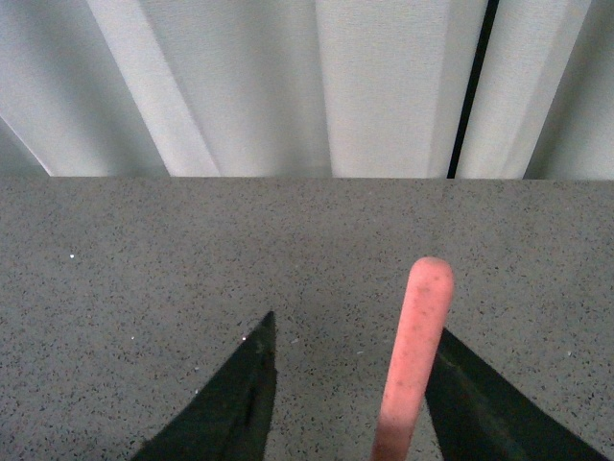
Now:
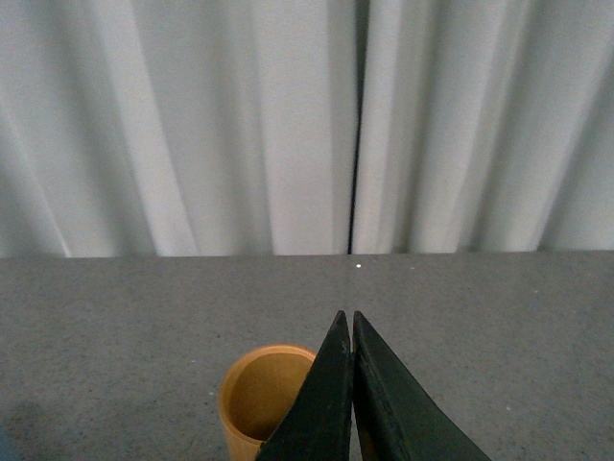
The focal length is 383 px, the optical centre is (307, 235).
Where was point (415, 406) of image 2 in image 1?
on the gripper
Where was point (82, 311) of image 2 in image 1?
[54, 269]
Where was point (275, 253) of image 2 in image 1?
[336, 175]
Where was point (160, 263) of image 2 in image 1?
[168, 192]
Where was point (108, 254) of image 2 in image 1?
[102, 177]
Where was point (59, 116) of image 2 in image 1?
out of view
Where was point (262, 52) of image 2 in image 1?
out of view
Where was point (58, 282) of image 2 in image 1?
[32, 220]
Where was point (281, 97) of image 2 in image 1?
out of view
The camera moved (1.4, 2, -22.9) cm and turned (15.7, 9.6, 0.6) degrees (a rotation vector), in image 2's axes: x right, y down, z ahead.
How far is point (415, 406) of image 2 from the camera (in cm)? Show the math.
Match in image 1: it moves with the camera, so can't triangulate
Depth ≈ 6.7 cm
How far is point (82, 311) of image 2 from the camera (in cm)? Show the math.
Match in image 1: (54, 269)
Lens distortion: small
Without the rotation = (54, 269) rotated by (-15.7, -9.6, -0.6) degrees = (-74, 398)
Shift in x = -74 − 82 = -156 px
Pixels from centre = -74 − 307 = -381 px
Depth = (focal length × move right − pixels from centre × move ahead) ÷ shift = (383 × 1.4 − (-381) × (-22.9)) ÷ (-156) = (536.2 − 8724.9) ÷ (-156) = -8188.7 ÷ (-156) = 52.5 cm
